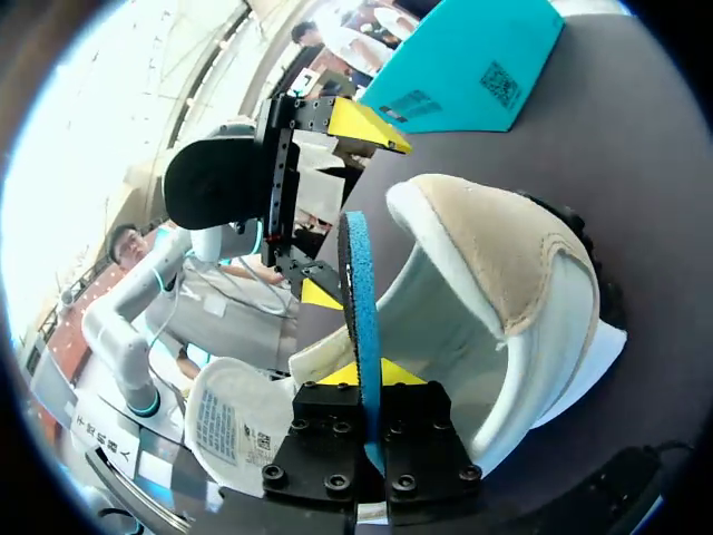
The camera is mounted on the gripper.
**Check whether the distance from the camera to the blue-edged insole at (359, 302) is below 0.1 metres.**
yes

**What's the range from the camera to the spot at (266, 230)?**
0.170 metres

**Who's closer to the camera, the spot at (416, 110) or the spot at (367, 180)?**
the spot at (416, 110)

**Out of the spot at (492, 151) and the spot at (303, 371), which one is the farther away?**
the spot at (492, 151)

**Do you think the spot at (500, 145) or the spot at (421, 322) is closer to the camera?**
the spot at (421, 322)

**Taking depth into account, what's the distance between the spot at (416, 110) and the blue-edged insole at (359, 302)?**
0.348 metres

**Q: distance between the spot at (421, 322) and the spot at (303, 371)?**
0.068 metres

